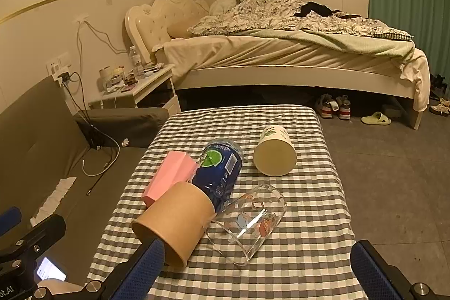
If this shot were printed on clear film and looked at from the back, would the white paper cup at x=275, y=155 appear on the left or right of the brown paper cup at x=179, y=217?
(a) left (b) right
a
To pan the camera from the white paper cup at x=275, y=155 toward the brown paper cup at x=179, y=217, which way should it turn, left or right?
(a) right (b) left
b
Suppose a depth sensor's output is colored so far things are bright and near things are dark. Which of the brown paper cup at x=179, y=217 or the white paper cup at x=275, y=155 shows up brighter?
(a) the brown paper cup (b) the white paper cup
b
